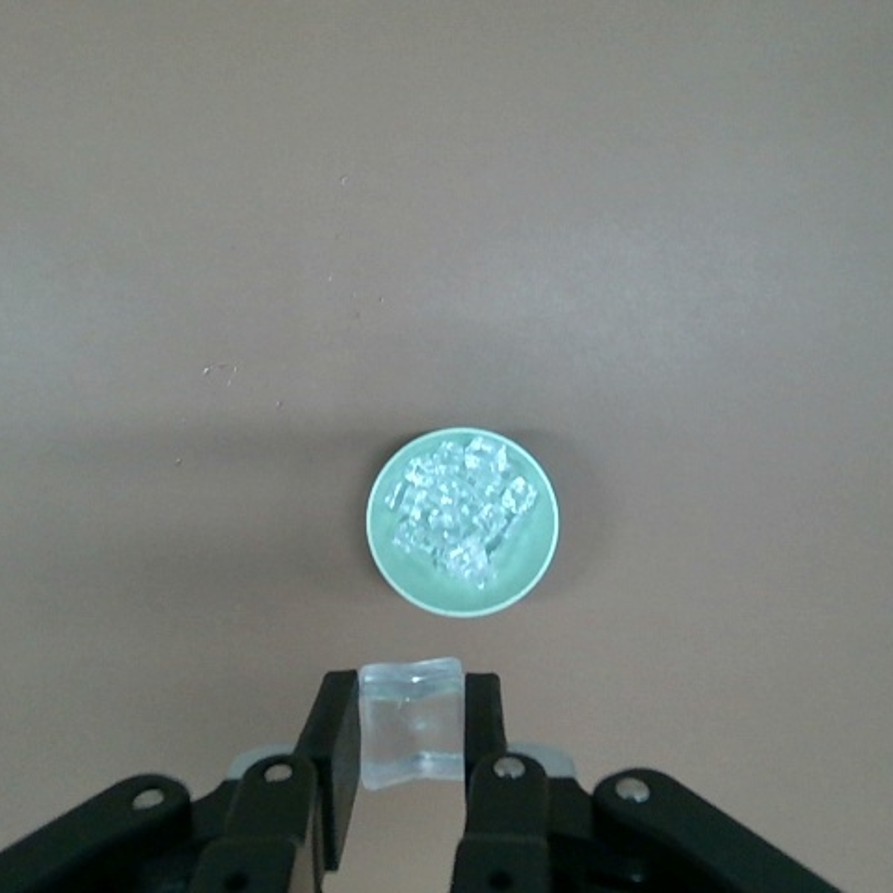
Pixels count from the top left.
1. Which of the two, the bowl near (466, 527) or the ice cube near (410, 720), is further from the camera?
I think the bowl.
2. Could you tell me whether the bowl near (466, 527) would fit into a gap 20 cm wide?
yes
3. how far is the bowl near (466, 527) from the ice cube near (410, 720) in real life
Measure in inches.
My estimate is 15.0 in.
